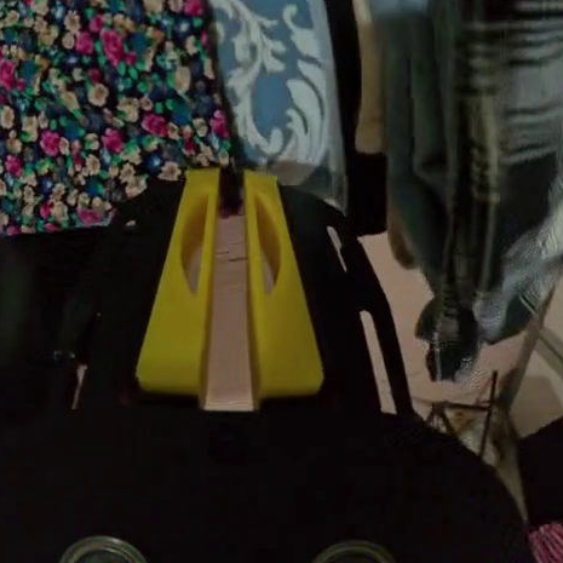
Operator: Is point x=310, y=88 more than 0.1 metres from where the picture was taken? True or false?
Robot: True
Operator: Depth of point x=319, y=170 from the viewer? Answer in m.
Robot: 0.273 metres
Operator: From the camera, how far is point x=88, y=189? Answer in m.
Robot: 0.243 metres
Operator: Please give distance of point x=258, y=97 from point x=283, y=68. Answer in m.
Robot: 0.030 metres
